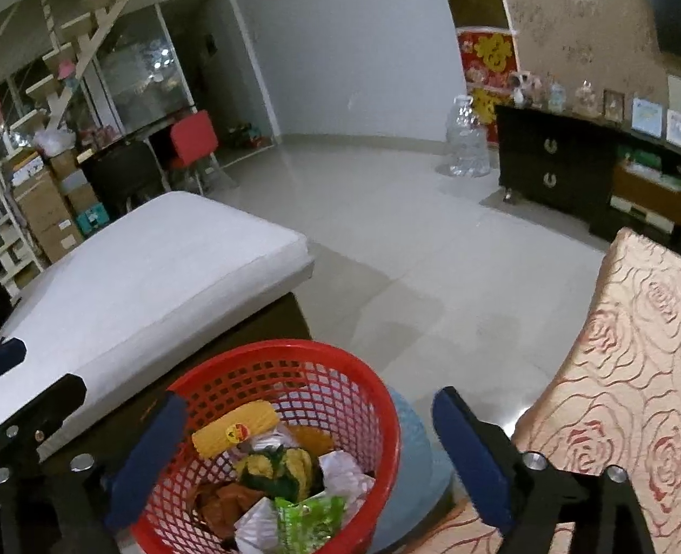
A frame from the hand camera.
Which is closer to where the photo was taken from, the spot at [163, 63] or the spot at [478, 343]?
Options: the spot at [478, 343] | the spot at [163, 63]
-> the spot at [478, 343]
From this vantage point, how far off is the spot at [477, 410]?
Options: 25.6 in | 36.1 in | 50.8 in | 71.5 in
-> 25.6 in
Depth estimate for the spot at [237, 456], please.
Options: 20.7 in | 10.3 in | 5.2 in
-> 10.3 in
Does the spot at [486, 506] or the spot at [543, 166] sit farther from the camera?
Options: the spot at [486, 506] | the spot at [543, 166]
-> the spot at [543, 166]
